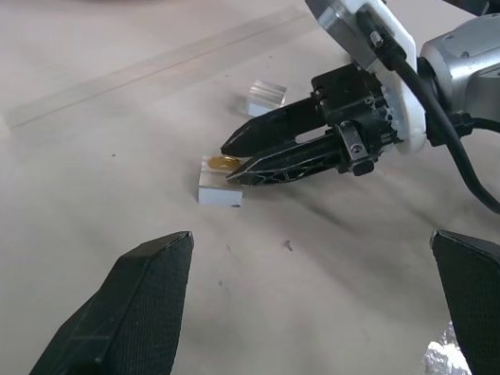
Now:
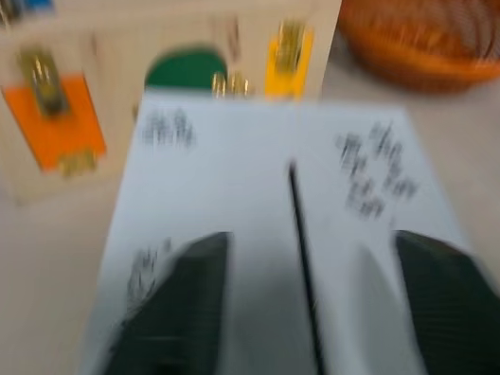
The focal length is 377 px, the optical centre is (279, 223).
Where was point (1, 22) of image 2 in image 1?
out of view
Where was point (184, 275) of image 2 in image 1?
on the gripper
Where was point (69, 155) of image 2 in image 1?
out of view
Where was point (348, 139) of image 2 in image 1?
out of view
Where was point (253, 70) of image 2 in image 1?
out of view
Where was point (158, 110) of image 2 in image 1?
out of view
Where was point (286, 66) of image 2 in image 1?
out of view
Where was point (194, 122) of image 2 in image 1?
out of view
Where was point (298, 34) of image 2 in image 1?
out of view
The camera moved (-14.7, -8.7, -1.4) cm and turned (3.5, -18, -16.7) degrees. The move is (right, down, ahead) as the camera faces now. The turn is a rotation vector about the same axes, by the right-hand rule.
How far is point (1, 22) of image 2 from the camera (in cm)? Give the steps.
Match in image 1: out of view, so can't triangulate
Depth by eye ≈ 19.8 cm
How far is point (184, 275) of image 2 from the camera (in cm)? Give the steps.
Match in image 1: it moves with the camera, so can't triangulate
Depth by eye ≈ 8.6 cm
